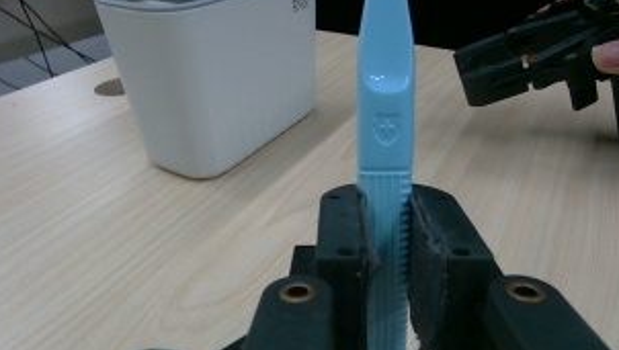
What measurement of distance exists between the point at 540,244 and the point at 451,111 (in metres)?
0.171

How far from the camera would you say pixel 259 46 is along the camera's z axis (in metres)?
0.297

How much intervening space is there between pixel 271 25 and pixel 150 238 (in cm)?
15.5

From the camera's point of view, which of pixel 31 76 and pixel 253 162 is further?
pixel 31 76

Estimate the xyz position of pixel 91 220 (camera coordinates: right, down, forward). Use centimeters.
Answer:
(-13.0, 2.7, 27.7)

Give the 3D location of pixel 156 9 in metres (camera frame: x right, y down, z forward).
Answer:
(-0.079, -0.087, 0.243)

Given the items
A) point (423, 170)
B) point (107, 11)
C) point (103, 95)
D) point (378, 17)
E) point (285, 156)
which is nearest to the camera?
point (378, 17)

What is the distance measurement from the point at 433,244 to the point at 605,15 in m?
0.285

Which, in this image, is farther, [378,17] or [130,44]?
[130,44]

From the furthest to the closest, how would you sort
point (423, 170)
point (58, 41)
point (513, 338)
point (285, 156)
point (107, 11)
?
point (58, 41) > point (285, 156) > point (423, 170) > point (107, 11) > point (513, 338)

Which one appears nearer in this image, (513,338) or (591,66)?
(513,338)

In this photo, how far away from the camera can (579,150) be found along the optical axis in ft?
1.058

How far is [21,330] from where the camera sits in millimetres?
210

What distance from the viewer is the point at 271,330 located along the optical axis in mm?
60

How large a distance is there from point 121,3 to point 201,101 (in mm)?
66

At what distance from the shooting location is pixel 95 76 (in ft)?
1.571

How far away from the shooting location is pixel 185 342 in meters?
0.199

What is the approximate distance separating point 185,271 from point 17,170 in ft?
0.569

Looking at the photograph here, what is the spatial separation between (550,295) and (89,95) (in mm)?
456

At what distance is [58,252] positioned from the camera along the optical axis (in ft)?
0.830

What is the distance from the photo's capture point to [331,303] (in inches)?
2.54

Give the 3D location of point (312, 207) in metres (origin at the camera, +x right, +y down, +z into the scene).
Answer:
(0.003, 0.021, 0.278)

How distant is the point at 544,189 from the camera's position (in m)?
0.282
